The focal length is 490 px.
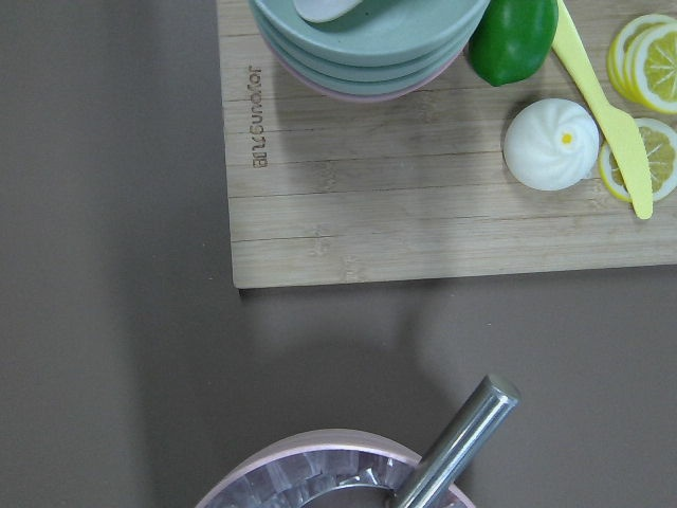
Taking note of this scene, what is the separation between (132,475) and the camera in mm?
362

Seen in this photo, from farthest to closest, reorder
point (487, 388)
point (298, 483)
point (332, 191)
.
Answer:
point (332, 191) → point (298, 483) → point (487, 388)

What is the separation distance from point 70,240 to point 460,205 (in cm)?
28.2

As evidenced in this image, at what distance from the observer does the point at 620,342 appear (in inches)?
13.83

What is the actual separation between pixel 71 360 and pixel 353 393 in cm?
20.9

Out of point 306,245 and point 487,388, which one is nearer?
point 487,388

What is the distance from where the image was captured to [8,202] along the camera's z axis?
35.7 cm

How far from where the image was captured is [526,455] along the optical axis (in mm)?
356

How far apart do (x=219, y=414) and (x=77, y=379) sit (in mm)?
108

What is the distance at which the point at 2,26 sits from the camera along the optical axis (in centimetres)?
35.3

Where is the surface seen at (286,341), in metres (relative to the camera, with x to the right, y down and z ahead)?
(-0.039, 0.065, 0.356)

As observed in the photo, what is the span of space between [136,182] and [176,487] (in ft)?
0.742

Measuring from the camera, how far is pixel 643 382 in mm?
352

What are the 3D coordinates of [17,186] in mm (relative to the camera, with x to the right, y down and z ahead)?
(-236, -48, 357)

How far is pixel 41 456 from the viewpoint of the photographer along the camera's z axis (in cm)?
36.3

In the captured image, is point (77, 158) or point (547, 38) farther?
point (77, 158)

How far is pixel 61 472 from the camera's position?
1.192 ft

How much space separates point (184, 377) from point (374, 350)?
0.462ft

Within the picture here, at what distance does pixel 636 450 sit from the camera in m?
0.354

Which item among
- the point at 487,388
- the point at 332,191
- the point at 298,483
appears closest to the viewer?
the point at 487,388

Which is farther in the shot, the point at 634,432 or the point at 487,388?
the point at 634,432

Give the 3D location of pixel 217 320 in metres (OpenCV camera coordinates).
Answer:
(-0.089, 0.049, 0.357)

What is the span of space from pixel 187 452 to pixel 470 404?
228 millimetres
